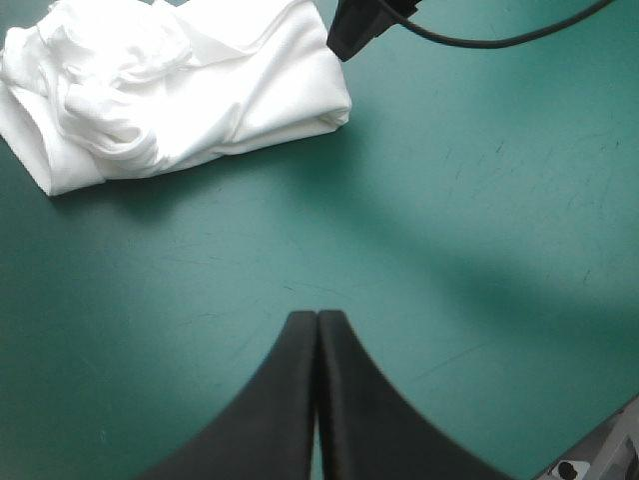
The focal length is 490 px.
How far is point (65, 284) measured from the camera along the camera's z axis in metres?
0.34

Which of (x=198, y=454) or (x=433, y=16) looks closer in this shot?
(x=198, y=454)

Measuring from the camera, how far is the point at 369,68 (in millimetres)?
454

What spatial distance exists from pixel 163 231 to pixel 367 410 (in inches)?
12.20

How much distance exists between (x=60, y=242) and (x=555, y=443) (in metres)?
0.37

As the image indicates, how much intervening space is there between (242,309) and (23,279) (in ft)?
0.48

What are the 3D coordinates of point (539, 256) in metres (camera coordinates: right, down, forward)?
(0.181, 0.033, 0.403)

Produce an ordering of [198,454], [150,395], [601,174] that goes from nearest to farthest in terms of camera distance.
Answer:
1. [198,454]
2. [150,395]
3. [601,174]

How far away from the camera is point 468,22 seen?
0.50m

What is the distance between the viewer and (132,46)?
1.188ft

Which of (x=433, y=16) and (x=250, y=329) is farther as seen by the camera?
(x=433, y=16)

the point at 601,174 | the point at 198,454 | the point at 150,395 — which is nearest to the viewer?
the point at 198,454

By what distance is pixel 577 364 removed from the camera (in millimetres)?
371

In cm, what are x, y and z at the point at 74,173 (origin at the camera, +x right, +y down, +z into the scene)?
(-16.9, -2.9, 34.8)

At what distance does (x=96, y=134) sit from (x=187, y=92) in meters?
0.09

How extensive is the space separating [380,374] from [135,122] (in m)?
0.30

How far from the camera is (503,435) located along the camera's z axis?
0.34 meters

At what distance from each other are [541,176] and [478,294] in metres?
0.13

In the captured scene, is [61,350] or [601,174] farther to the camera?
[601,174]

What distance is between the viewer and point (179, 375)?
1.068 ft

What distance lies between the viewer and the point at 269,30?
1.358ft

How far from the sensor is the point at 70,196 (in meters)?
0.36

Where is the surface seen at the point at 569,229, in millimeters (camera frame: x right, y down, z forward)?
(213, 12, 417)
